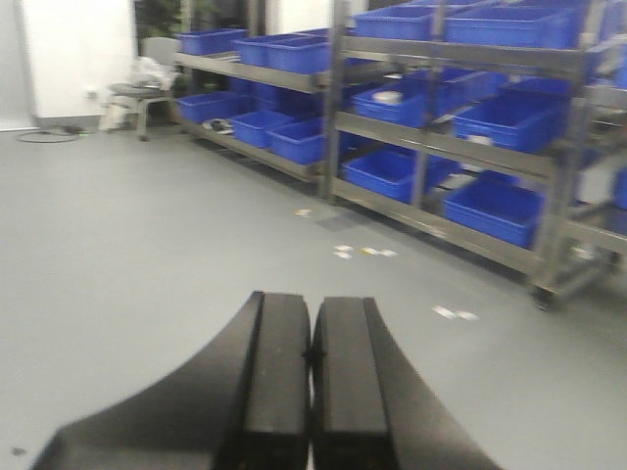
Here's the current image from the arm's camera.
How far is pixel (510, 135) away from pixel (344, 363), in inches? 77 inches
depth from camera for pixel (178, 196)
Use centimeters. 299 centimeters
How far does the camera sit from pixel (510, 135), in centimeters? 185 centimeters
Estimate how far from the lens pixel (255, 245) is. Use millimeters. 2311 millimeters
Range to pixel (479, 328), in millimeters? 1742 millimeters
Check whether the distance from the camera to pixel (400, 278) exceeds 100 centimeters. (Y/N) Y
